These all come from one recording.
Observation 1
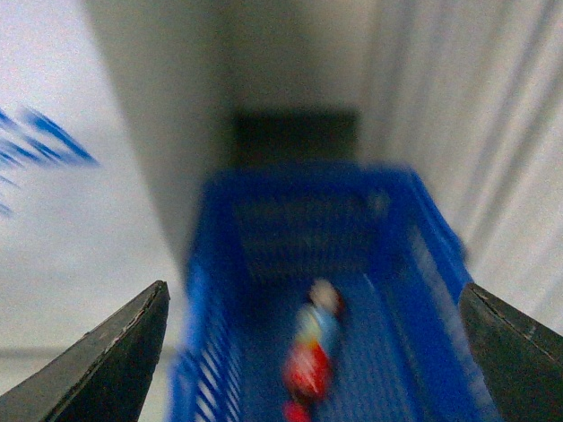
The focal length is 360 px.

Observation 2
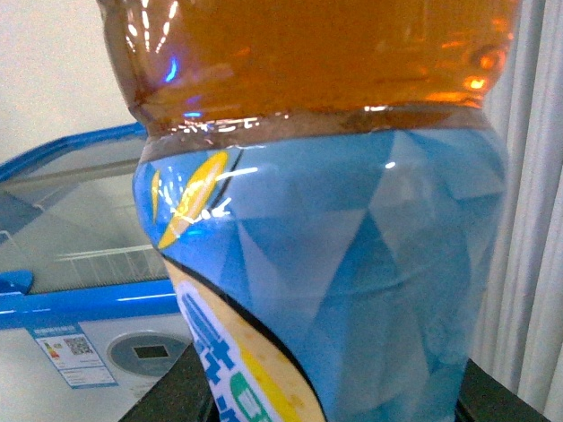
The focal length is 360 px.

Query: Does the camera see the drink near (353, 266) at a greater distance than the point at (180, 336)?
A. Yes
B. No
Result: B
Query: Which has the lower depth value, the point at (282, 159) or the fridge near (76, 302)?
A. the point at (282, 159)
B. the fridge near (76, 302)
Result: A
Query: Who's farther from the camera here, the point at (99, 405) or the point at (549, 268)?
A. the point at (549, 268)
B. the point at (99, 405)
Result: B
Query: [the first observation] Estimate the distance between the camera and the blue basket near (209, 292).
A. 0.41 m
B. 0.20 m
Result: A
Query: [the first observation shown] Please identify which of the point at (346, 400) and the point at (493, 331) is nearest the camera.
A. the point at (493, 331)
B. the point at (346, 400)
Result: A
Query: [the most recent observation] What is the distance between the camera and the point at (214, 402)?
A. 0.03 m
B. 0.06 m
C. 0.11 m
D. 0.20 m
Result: B
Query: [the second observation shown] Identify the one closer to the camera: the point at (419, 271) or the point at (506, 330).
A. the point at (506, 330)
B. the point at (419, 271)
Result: B
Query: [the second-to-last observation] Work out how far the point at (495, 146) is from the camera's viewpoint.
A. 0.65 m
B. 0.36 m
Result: B
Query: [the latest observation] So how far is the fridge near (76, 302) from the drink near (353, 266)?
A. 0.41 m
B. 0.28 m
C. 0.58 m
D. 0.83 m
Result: A
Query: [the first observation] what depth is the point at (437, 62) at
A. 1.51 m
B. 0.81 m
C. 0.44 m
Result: C
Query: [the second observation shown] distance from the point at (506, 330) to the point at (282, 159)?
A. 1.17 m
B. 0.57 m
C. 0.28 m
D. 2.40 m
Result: B
